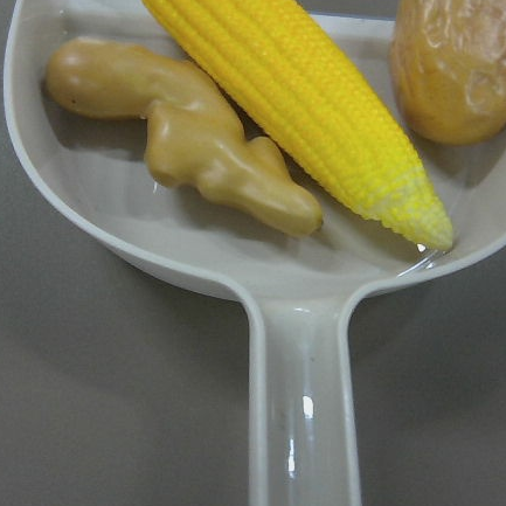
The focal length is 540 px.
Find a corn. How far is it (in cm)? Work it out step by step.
Location: (243, 29)
Endpoints: (270, 136), (348, 58)
Span in the image = sqrt((348 - 270)^2 + (136 - 58)^2) = 110 px
True span ≈ 4.5 cm
Distance from the camera = focal length * true span / span in the image = 540 * 4.5 / 110 = 22.1 cm
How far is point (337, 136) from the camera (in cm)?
22.3
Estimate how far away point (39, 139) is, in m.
0.224
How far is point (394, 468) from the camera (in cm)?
22.9
